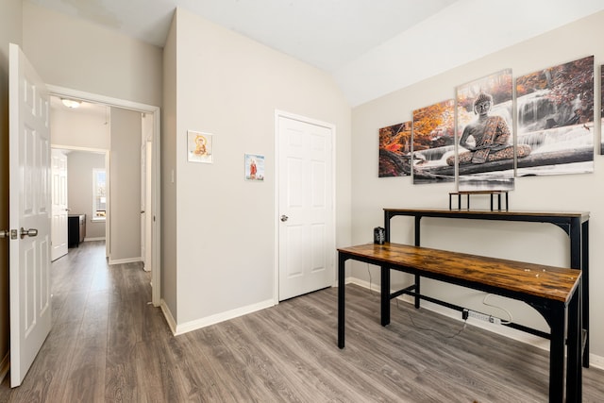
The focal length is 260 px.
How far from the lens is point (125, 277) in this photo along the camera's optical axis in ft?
12.8

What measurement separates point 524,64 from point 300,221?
2.51 m

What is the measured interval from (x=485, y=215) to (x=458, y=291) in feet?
2.98

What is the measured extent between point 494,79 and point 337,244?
7.87ft

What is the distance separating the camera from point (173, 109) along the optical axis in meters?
2.38

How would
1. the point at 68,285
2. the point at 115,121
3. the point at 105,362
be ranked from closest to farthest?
the point at 105,362 → the point at 68,285 → the point at 115,121

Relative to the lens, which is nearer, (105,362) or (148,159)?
(105,362)

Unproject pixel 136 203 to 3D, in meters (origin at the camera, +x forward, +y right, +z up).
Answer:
(4.91, -3.13, -0.04)

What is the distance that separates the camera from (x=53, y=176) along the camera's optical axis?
496 centimetres

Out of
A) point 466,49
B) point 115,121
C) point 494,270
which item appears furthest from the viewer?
point 115,121

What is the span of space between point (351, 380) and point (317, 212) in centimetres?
192

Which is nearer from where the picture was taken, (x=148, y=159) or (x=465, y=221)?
(x=465, y=221)

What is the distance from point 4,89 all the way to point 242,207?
6.12ft

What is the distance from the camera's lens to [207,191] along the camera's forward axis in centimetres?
242

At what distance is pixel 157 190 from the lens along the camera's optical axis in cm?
279

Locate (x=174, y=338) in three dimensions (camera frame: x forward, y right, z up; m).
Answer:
(2.19, -1.08, -1.16)

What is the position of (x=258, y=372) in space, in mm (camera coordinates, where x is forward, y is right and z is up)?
(1779, -301, -1172)

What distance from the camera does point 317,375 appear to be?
5.71ft

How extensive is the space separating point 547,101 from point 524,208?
0.84m

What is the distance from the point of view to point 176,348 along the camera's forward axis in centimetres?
204

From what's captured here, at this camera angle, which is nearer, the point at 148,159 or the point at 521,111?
the point at 521,111

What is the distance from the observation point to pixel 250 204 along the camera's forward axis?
271cm

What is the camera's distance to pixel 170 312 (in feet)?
8.15
